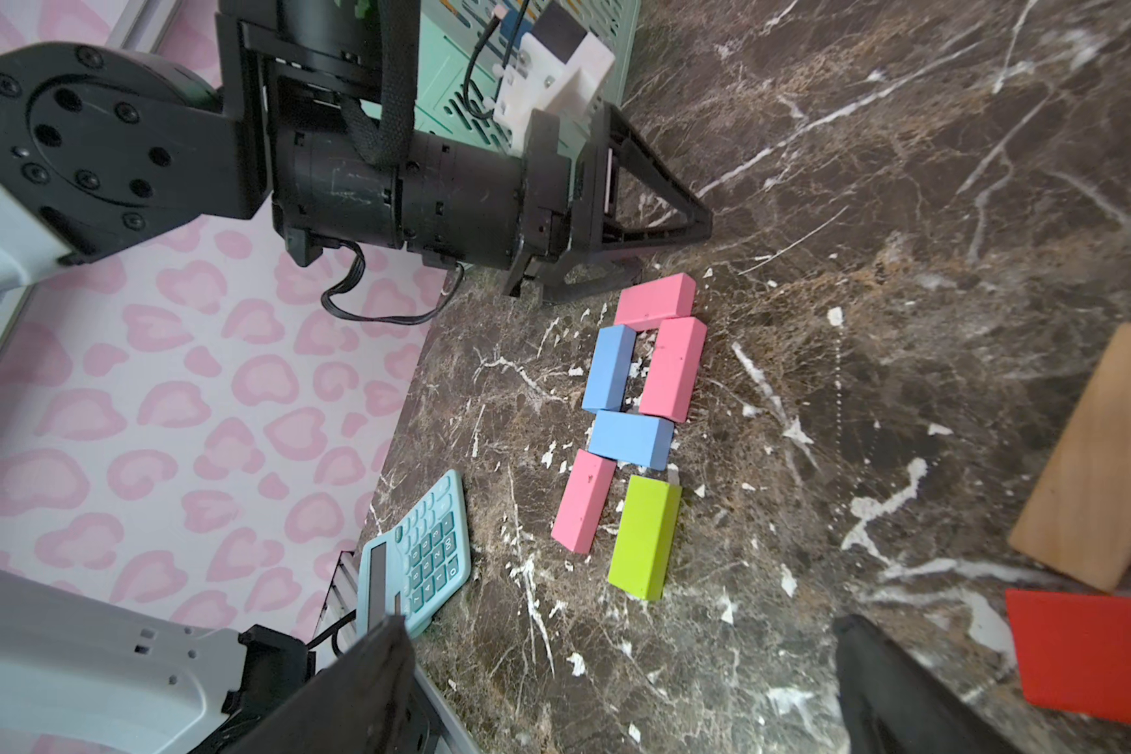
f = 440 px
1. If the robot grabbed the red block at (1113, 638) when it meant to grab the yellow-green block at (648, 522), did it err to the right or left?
right
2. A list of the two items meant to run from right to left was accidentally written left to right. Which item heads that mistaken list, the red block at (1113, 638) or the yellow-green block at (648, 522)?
the yellow-green block
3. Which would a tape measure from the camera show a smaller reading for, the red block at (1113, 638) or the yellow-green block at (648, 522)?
the red block
